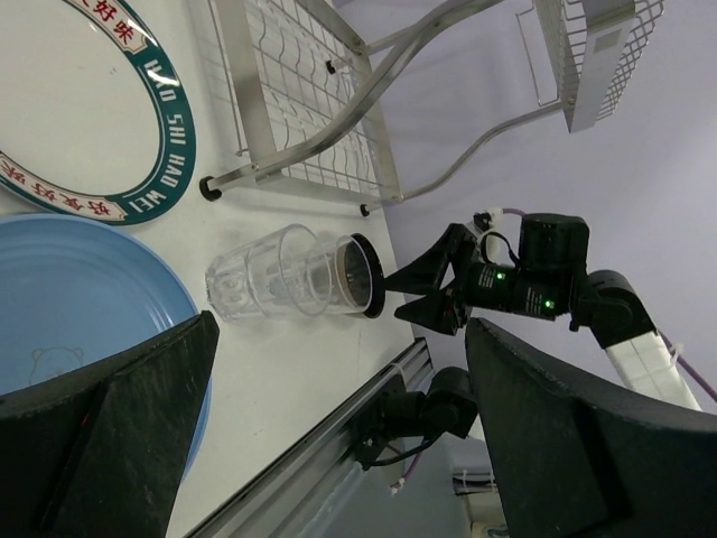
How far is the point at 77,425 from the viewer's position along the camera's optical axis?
0.254 ft

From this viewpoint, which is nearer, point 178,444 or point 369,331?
point 178,444

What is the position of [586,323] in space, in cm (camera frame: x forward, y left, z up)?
(47.4, -25.0, -5.6)

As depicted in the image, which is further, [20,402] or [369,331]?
[369,331]

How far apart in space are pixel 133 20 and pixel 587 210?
2.381 feet

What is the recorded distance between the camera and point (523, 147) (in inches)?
31.32

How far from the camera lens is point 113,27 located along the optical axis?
0.35 meters

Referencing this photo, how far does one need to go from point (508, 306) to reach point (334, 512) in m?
0.31

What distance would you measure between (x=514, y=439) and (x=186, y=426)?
0.293 ft

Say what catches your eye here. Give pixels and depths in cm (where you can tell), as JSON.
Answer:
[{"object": "glasses", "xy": [262, 276]}, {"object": "blue plate", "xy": [67, 303], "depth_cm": 27.6}, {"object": "lettered plate", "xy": [100, 113], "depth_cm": 33.0}]

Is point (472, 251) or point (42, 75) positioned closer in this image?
point (42, 75)

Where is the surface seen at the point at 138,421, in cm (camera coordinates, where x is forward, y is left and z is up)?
(9.8, 4.9, -3.4)

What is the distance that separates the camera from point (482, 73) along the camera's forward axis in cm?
80.8

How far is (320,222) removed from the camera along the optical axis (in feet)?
2.02

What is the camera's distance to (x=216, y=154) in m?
0.44

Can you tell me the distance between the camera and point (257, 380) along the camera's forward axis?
1.411ft

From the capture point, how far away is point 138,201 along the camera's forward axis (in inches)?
12.96

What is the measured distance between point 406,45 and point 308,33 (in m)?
0.37
